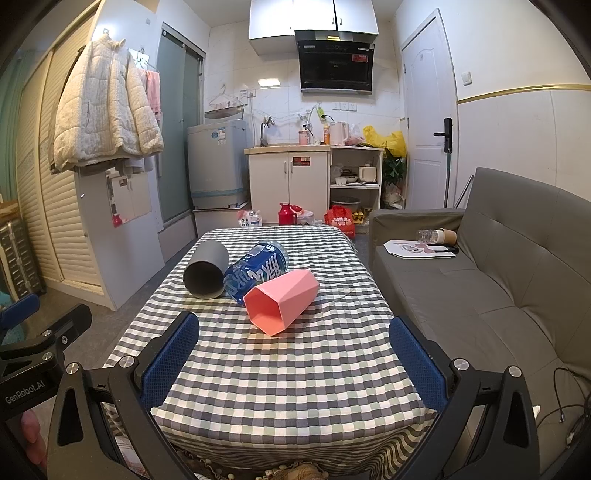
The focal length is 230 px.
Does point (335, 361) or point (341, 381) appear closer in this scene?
point (341, 381)

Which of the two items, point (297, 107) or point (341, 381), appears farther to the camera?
point (297, 107)

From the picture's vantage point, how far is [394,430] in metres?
0.146

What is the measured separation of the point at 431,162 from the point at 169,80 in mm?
2288

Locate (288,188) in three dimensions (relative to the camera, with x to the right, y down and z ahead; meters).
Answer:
(-0.064, -0.518, 1.963)

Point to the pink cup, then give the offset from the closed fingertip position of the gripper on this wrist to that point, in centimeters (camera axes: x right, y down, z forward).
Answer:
[283,301], offset (-1.6, 2.7, 13.4)

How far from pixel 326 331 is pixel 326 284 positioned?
111mm

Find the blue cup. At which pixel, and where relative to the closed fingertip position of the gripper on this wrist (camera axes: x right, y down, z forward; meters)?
[255,271], offset (-0.058, -0.002, 0.189)

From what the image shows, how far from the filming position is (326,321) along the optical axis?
294 mm

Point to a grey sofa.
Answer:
[499, 288]

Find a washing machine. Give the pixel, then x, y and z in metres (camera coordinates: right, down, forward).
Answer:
[218, 166], at (-0.676, -0.711, 1.831)

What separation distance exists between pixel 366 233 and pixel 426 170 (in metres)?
0.806

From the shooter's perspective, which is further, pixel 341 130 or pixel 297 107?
pixel 297 107

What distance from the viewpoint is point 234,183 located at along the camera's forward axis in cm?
189.1

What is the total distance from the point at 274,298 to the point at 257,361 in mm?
78

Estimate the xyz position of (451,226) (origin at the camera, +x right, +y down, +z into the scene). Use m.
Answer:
(0.836, -0.114, 1.011)

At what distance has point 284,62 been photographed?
181.8 centimetres

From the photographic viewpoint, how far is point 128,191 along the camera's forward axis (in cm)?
111.9

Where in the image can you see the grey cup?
(207,273)

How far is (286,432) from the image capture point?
153mm

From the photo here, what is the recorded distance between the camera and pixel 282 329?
26.4 cm

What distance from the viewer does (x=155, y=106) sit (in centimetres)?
108.2
